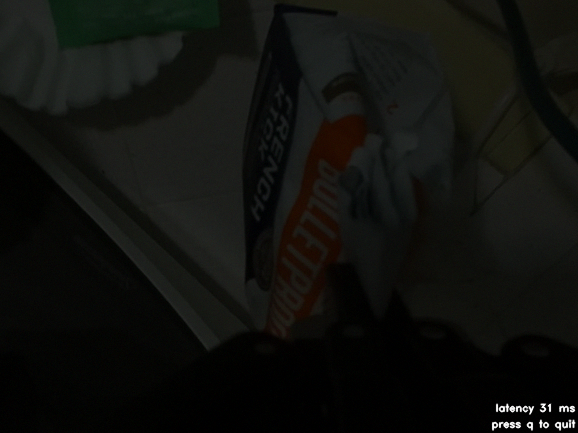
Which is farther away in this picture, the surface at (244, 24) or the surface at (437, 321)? the surface at (244, 24)
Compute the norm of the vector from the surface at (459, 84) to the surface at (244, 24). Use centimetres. around 13.2 cm
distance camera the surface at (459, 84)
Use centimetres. around 38.2 cm
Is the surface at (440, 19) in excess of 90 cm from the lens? no
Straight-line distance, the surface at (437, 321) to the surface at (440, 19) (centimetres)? around 27.2 cm
